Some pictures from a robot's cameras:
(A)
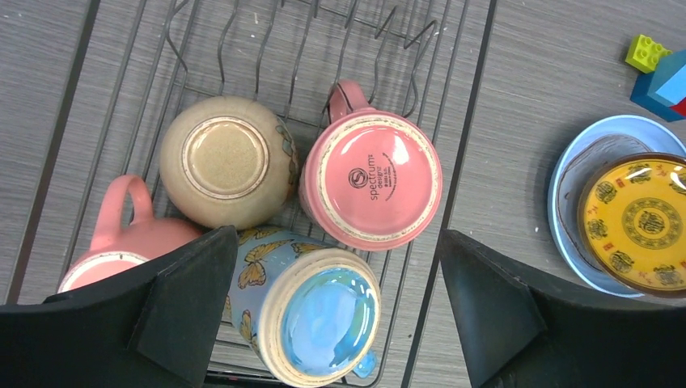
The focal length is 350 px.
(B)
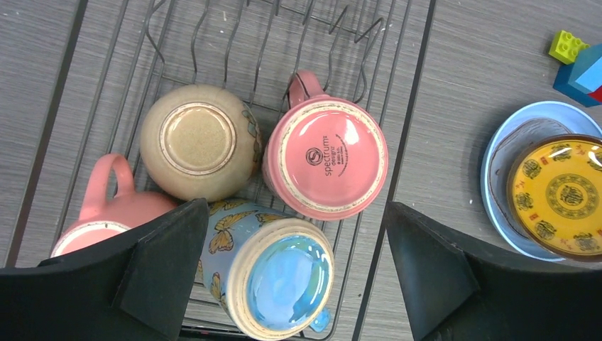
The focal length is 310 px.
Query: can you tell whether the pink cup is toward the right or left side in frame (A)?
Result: left
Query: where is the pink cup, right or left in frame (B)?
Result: left
